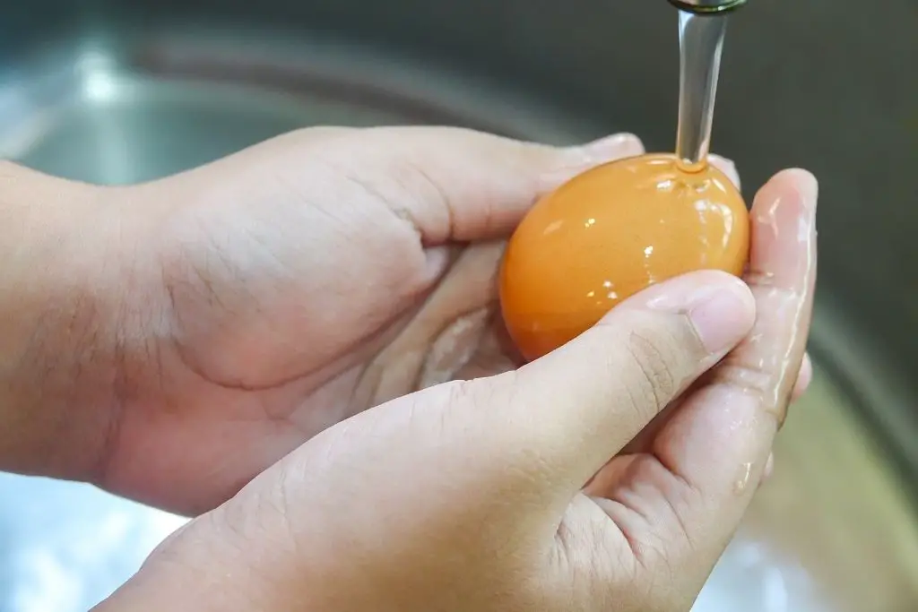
Taking 50 cm as the threshold, is the brown egg @ [616, 245] beyond it from the camera? Format: JSON Answer: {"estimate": false}
What's the spatial distance between the point at [474, 232] and the brown egg @ [616, 245]? In cm, please. Format: JSON Answer: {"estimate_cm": 6.2}
How far is the point at [738, 495] from where the picture was taken? In cm, please. Format: JSON Answer: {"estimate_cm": 29.0}
Quick one: how much further out is the point at [474, 232] than the point at [706, 350]? In cm, please. Format: JSON Answer: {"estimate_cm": 6.7}
From the camera's point of view, is the point at [551, 168] more than 10 cm away? Format: JSON Answer: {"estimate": true}
What's the length of the vector from the point at [551, 168] to the point at [738, 495]? In cm, please. Format: JSON Answer: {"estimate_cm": 9.9}
